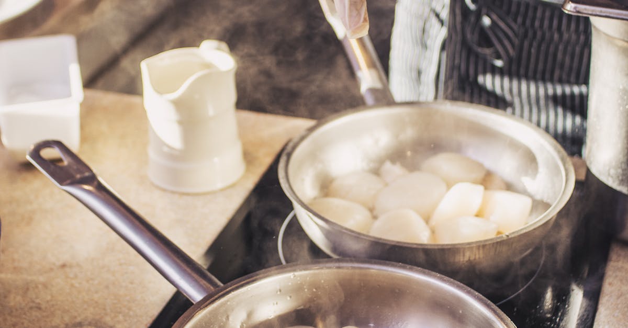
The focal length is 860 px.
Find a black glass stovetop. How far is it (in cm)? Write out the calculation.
Position in the image: (517, 295)
Edges: (213, 245), (605, 264)
Size in the image = sqrt((605 - 213)^2 + (264 - 245)^2) = 392 px
Physical size: about 32.9 cm
Depth = focal length * physical size / size in the image = 860 * 32.9 / 392 = 72.2 cm
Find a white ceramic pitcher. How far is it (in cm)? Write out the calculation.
Position in the image: (192, 118)
Edges: (189, 47), (197, 192)
Size in the image = sqrt((197 - 189)^2 + (192 - 47)^2) = 145 px
Physical size: about 13.4 cm
Depth = focal length * physical size / size in the image = 860 * 13.4 / 145 = 79.5 cm
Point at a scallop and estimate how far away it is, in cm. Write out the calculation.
Position in the image: (411, 194)
Edges: (374, 202), (446, 186)
Size in the image = sqrt((446 - 374)^2 + (202 - 186)^2) = 74 px
Physical size: about 6.5 cm
Depth = focal length * physical size / size in the image = 860 * 6.5 / 74 = 75.5 cm
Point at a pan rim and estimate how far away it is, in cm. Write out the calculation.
Position in the image: (348, 266)
Edges: (195, 303), (509, 318)
Size in the image = sqrt((509 - 195)^2 + (318 - 303)^2) = 314 px
Physical size: about 22.1 cm
Depth = focal length * physical size / size in the image = 860 * 22.1 / 314 = 60.5 cm
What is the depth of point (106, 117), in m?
0.935
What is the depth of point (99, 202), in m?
0.683
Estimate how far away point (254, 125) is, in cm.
92.8
